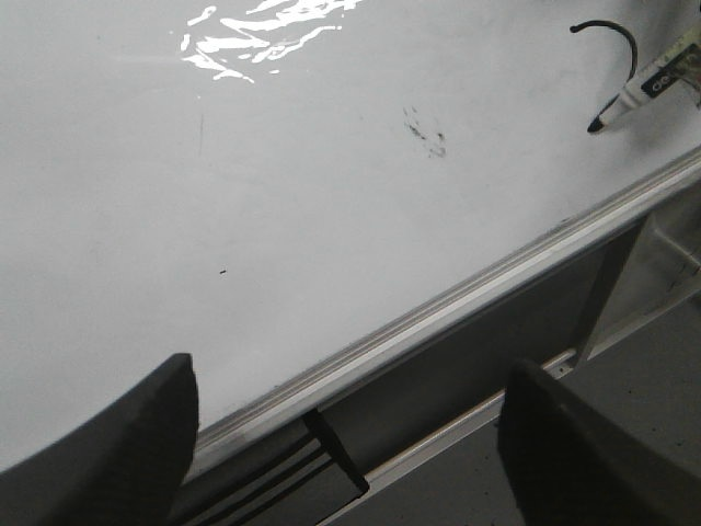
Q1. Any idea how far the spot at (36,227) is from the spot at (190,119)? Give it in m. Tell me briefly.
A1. Approximately 0.073m.

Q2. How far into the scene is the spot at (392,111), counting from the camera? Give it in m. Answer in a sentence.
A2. It's 0.249m away.

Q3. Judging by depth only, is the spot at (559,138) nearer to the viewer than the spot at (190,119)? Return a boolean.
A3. False

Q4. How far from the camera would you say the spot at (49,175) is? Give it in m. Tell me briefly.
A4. Depth: 0.210m.

